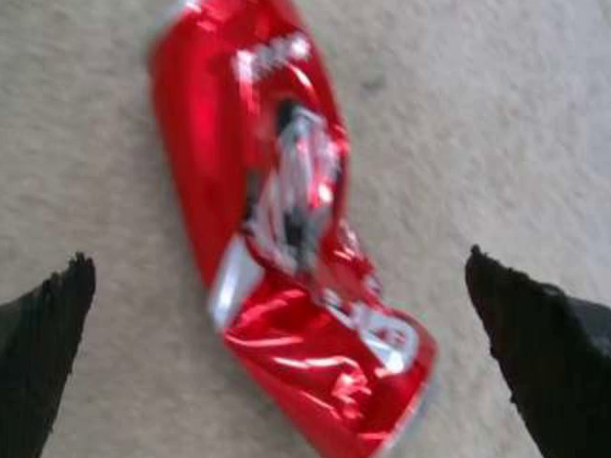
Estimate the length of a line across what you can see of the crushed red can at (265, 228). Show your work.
True size ≈ 5.8 cm
Edge pixels: (195, 256), (344, 197)
Size in the image = √((344 − 195)² + (256 − 197)²) = 160 px
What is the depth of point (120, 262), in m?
0.169
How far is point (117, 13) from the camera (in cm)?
18.0
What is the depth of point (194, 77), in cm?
14.4
